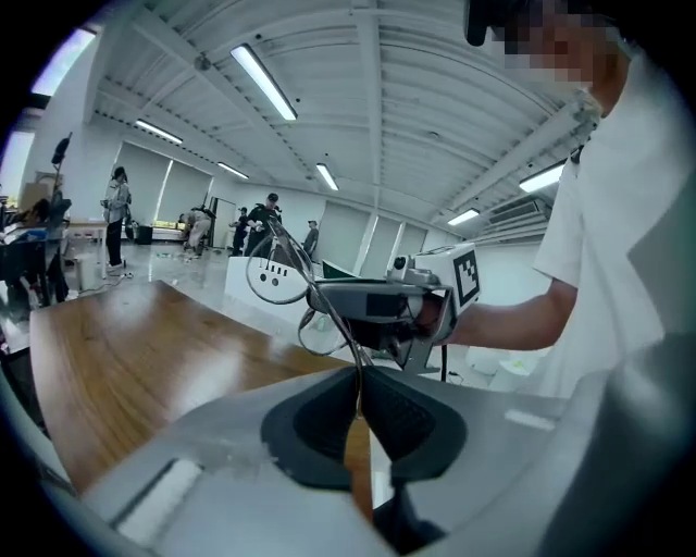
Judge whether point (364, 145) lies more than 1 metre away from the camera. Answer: yes
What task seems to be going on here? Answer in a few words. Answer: Handling a thin cable with hand-held grippers
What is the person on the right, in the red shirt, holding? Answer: The person's shirt is white, not red, and they are holding a grey device with a black-and-white square marker on it.
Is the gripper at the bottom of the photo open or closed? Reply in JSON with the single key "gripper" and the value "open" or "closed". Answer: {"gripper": "closed"}
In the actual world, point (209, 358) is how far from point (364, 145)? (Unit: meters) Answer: approx. 3.24 metres
